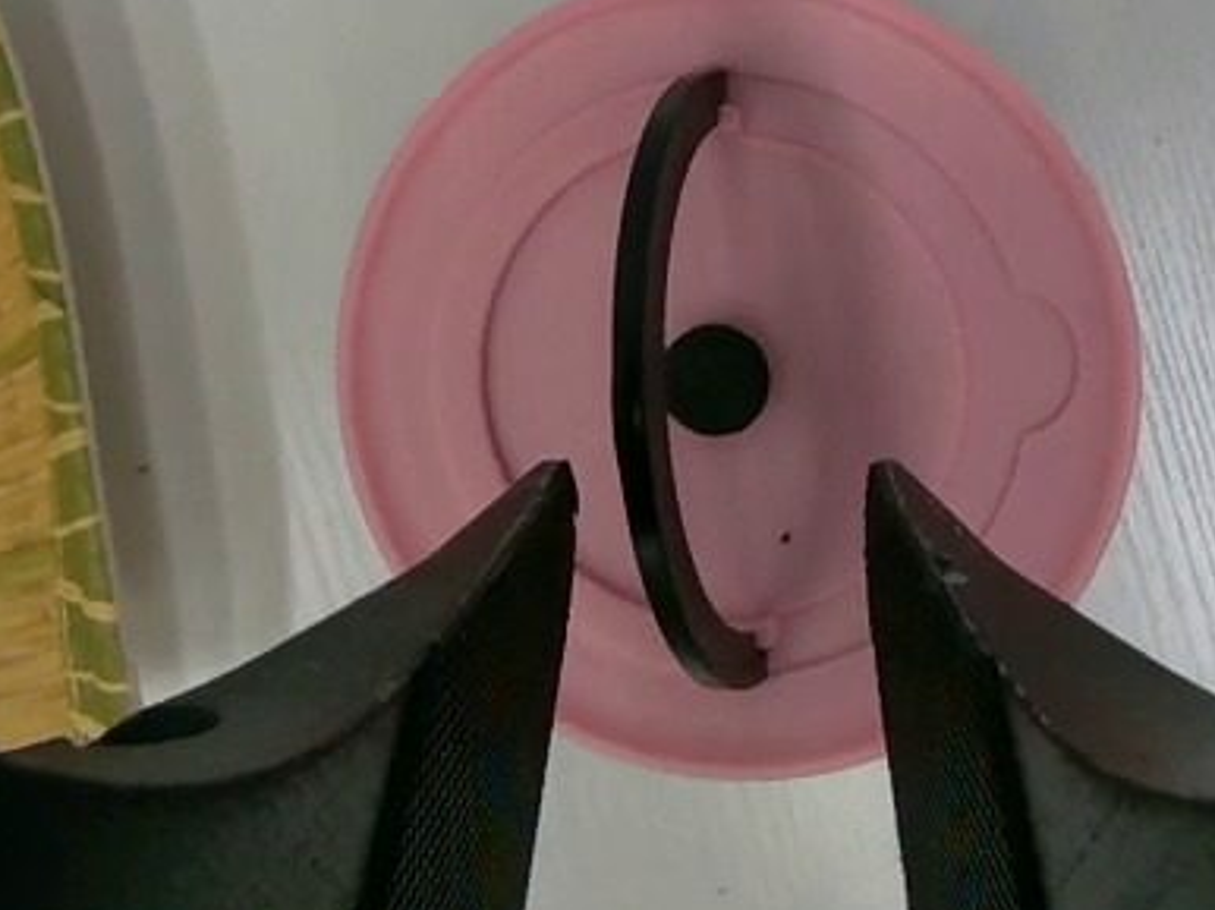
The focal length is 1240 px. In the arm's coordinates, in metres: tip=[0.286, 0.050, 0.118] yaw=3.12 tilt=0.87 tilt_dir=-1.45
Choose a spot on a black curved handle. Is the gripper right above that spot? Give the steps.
Black curved handle: pixel (712, 647)
Going straight down, the gripper lands at: (759, 436)
Offset right in the image: about -0.002 m
Offset up in the image: about -0.026 m
Image right, in the arm's axes = (cos(yaw), sin(yaw)) = (cos(3.12), sin(3.12)) = (-1.000, 0.022)
Image up, in the arm's axes = (-sin(yaw), cos(yaw)) = (-0.022, -1.000)
Move = offset right * image right + offset up * image up = -0.002 * (-1.000, 0.022) + (-0.026) * (-0.022, -1.000) = (0.003, 0.026) m
New position = tip + move = (0.286, 0.050) + (0.003, 0.026) = (0.289, 0.076) m
Length of the move = sqrt(0.003^2 + 0.026^2) = 0.026 m
Lined up (within 0.02 m)? 0.026 >= 0.02, so no
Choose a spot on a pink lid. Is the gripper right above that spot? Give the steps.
Pink lid: pixel (892, 218)
Going straight down, the gripper lands at: (759, 436)
Offset right in the image: about 0.020 m
Offset up in the image: about 0.033 m
Image right, in the arm's axes = (cos(yaw), sin(yaw)) = (cos(3.12), sin(3.12)) = (-1.000, 0.022)
Image up, in the arm's axes = (-sin(yaw), cos(yaw)) = (-0.022, -1.000)
Move = offset right * image right + offset up * image up = 0.020 * (-1.000, 0.022) + 0.033 * (-0.022, -1.000) = (-0.021, -0.033) m
New position = tip + move = (0.286, 0.050) + (-0.021, -0.033) = (0.265, 0.017) m
Length of the move = sqrt((-0.021)^2 + (-0.033)^2) = 0.039 m
Lined up (within 0.02 m)? 0.039 >= 0.02, so no
